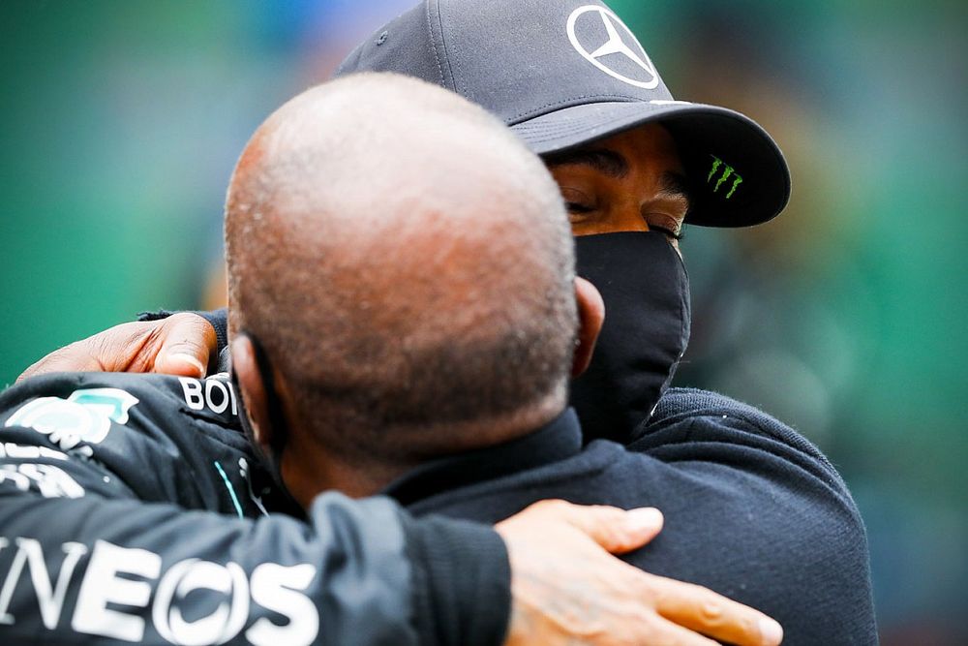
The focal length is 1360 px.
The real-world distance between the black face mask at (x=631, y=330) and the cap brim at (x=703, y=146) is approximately 12.7 cm.
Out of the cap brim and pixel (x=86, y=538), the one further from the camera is the cap brim.
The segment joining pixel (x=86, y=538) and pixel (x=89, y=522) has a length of 0.8 cm.
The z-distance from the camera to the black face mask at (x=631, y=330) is 68.7 cm.
